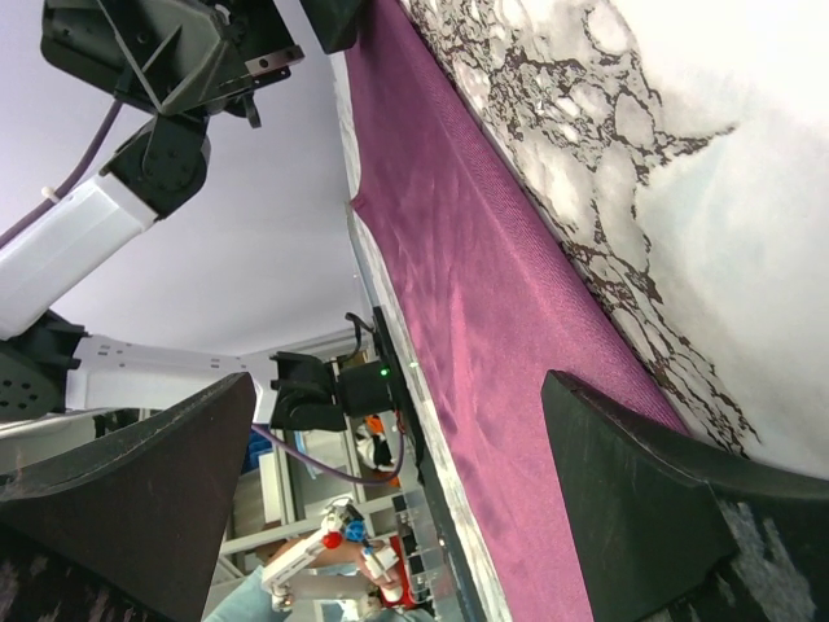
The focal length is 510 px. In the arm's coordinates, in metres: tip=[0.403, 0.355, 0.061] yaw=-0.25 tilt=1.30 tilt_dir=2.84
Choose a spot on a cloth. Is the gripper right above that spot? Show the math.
Cloth: pixel (499, 311)
Where the gripper would land: (537, 347)
Offset right in the picture ≈ -0.029 m
Offset up in the picture ≈ -0.013 m, after correcting for the viewing angle (in raw pixels, the point is above the landing spot)
Picture right, in the arm's axes = (cos(yaw), sin(yaw)) = (cos(-0.25), sin(-0.25)) = (0.969, -0.247)
Picture up, in the arm's axes = (-sin(yaw), cos(yaw)) = (0.247, 0.969)
Move = offset right × picture right + offset up × picture up = -0.029 × (0.969, -0.247) + (-0.013) × (0.247, 0.969) = (-0.031, -0.005) m
Goal = tip + move = (0.403, 0.355) + (-0.031, -0.005) = (0.372, 0.350) m
Length of the move = √((-0.031)² + (-0.005)²) = 0.031 m
Lined up (within 0.02 m)? 0.031 ≥ 0.02, so no
